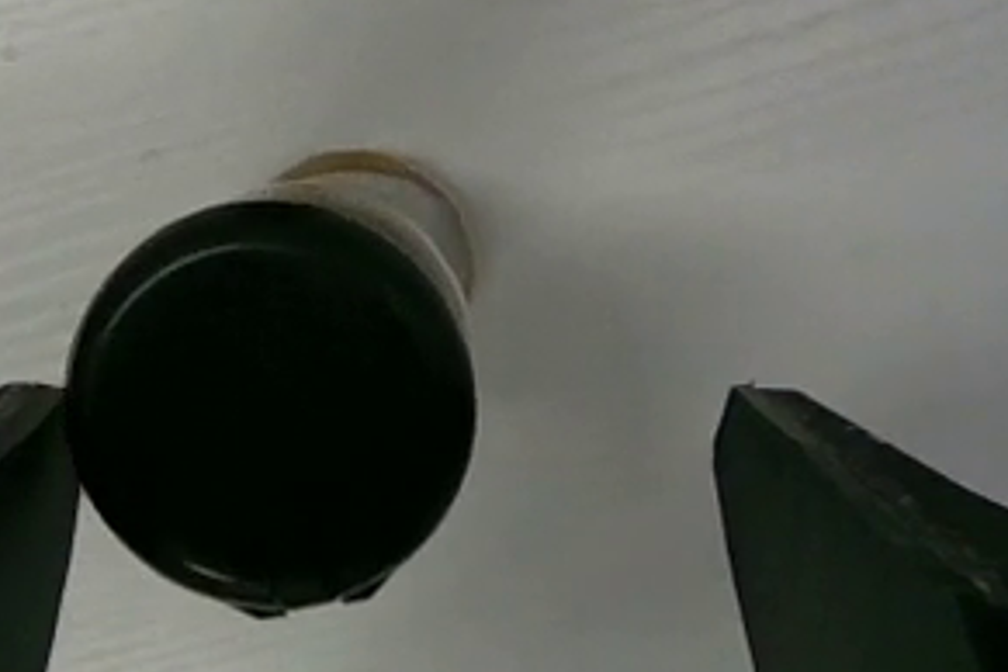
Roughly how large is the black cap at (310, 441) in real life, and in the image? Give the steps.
Physical size ≈ 3.9 cm
Edge pixels: (128, 259), (417, 548)
Size in pixels = √((417 − 128)² + (548 − 259)²) = 409 px
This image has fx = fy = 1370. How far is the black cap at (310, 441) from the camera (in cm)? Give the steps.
Distance from the camera = focal length × physical size ÷ size in pixels = 1370 × 3.9 ÷ 409 = 13.1 cm
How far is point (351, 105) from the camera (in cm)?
22.8
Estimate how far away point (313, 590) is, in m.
0.131
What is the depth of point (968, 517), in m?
0.100
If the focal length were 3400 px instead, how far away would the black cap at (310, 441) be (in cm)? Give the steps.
Distance from the camera = focal length × physical size ÷ size in pixels = 3400 × 3.9 ÷ 409 = 32.4 cm
